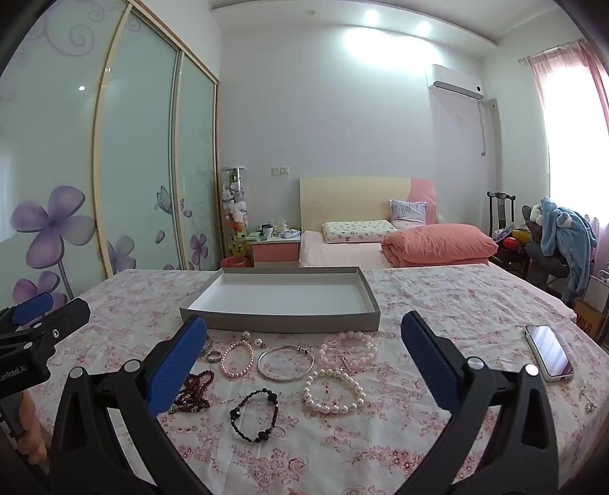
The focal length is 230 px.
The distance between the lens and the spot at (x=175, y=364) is 7 centimetres.
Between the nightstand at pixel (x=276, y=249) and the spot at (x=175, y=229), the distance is 94 centimetres.
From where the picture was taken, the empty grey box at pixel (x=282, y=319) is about 34 centimetres away.
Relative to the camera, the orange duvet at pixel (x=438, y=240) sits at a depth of 122 centimetres.
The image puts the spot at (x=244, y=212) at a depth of 230 centimetres.
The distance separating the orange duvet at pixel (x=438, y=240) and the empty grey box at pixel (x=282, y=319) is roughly 121 centimetres.
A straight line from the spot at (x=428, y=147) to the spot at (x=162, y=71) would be 270 centimetres long.
